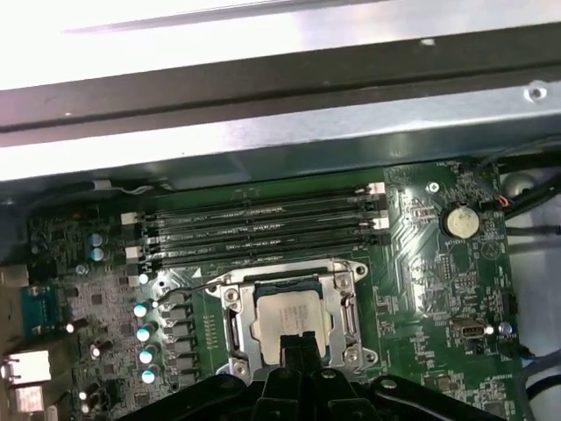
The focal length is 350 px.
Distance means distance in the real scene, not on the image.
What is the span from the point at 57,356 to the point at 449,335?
0.238 meters

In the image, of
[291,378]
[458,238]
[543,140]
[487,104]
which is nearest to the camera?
[487,104]

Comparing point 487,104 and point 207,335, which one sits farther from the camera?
point 207,335

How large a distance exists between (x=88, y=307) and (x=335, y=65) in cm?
22.0

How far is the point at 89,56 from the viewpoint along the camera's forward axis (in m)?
0.244

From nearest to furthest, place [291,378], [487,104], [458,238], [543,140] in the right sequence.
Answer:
[487,104] → [291,378] → [543,140] → [458,238]

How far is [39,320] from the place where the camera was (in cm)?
21.3

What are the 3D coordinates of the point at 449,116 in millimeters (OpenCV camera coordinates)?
(35, -20, 71)

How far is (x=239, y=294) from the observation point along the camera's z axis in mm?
215

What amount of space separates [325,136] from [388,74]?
0.058ft

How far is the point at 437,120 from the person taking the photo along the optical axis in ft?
0.233

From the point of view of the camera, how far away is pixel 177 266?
0.219m

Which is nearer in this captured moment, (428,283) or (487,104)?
(487,104)

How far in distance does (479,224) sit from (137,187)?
0.210 meters

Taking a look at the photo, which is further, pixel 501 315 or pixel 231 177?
pixel 501 315

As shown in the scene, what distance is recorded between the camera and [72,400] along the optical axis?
0.220m

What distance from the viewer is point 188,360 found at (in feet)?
0.703

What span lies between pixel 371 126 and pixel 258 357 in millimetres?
180

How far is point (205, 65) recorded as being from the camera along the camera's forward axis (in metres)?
0.070

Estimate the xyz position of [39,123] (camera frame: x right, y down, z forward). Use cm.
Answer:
(-4.9, -1.9, 7.1)

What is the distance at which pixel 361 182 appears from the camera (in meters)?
0.218

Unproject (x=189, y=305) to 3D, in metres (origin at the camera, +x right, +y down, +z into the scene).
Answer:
(-0.056, 0.058, 0.220)

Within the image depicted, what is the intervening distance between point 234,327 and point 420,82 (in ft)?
0.601
